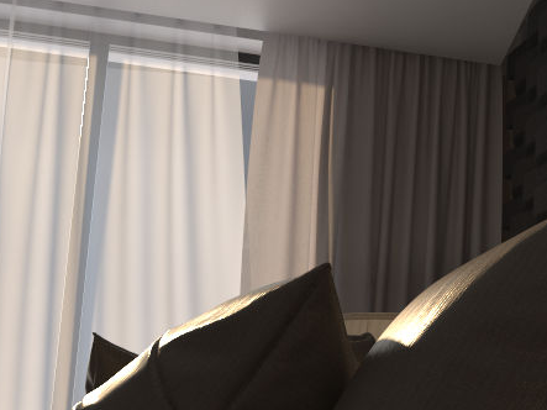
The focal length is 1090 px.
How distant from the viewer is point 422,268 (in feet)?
13.6

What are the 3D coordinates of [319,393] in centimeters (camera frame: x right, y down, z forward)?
(5, 20, 113)

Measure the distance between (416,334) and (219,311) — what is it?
0.27 metres

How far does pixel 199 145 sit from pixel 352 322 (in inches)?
60.2

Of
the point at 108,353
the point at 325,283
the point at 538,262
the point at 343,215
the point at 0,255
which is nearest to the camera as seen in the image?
the point at 538,262

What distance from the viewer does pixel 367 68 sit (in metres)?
4.27

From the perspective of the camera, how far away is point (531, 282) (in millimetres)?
944

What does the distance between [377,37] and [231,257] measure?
1.01 meters

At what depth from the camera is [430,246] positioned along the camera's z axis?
405 cm

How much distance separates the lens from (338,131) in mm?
4143

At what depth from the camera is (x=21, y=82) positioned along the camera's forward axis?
13.3 ft

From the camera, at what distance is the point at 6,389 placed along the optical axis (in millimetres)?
3751

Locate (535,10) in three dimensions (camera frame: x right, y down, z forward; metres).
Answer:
(0.91, -0.67, 3.77)

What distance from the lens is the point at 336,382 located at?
1146mm

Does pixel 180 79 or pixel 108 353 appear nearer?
pixel 108 353

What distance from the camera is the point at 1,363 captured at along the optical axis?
3767mm

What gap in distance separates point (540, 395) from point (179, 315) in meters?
3.14

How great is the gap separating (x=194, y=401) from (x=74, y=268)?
9.35ft

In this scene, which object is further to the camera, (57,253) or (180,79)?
(180,79)

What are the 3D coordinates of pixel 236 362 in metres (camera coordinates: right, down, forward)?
(-0.04, 0.16, 1.12)

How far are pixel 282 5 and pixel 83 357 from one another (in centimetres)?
145

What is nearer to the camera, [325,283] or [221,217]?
[325,283]

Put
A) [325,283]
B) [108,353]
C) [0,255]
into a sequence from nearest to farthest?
[325,283] → [108,353] → [0,255]
